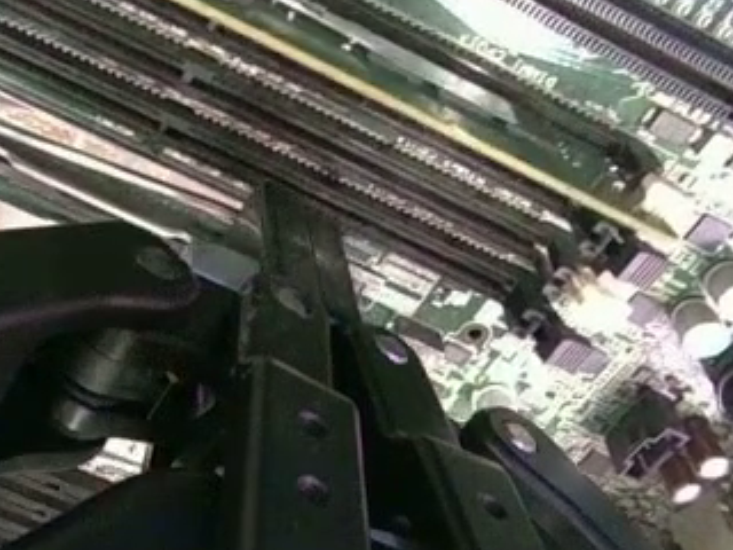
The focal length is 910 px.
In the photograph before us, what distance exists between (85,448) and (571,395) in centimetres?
11.8

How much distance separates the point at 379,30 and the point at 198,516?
9.0cm

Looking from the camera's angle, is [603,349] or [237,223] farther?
[603,349]

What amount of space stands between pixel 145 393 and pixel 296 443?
0.031m

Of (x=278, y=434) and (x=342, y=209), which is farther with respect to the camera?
(x=342, y=209)

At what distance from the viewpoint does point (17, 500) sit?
0.685ft

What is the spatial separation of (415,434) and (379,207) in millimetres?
66

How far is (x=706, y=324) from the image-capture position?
0.178 m

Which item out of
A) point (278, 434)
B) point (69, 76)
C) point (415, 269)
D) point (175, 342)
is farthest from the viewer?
point (415, 269)

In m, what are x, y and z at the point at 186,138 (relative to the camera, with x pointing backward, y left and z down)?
(-0.160, 0.032, -0.024)

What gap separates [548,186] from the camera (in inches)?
6.76

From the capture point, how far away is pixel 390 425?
11.2cm

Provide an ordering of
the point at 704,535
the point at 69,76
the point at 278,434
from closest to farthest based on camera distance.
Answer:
the point at 278,434 → the point at 69,76 → the point at 704,535

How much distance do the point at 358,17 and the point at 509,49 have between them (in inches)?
1.08

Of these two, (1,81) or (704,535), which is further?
(704,535)

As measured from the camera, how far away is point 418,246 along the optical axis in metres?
0.172

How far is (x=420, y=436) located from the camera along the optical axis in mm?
108

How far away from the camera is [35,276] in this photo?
0.319ft

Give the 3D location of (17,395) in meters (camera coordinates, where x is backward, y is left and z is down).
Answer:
(-0.105, 0.042, 0.015)

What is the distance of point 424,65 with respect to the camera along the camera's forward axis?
0.500 feet

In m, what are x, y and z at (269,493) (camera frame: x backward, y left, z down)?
(-0.081, 0.009, 0.020)

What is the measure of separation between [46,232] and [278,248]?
44mm

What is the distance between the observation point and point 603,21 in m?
0.148
